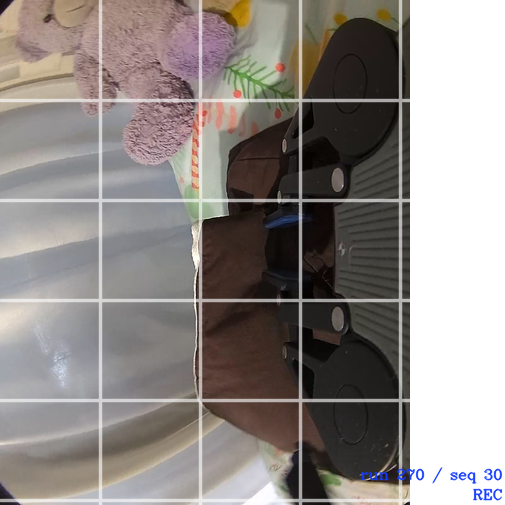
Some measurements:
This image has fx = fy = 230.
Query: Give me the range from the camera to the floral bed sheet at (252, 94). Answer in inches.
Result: ~7.9 inches
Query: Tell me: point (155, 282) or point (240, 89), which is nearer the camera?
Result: point (240, 89)
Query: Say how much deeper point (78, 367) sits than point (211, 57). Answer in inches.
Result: ~5.3 inches
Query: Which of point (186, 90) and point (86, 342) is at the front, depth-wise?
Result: point (186, 90)
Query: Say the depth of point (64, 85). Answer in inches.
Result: ~13.7 inches
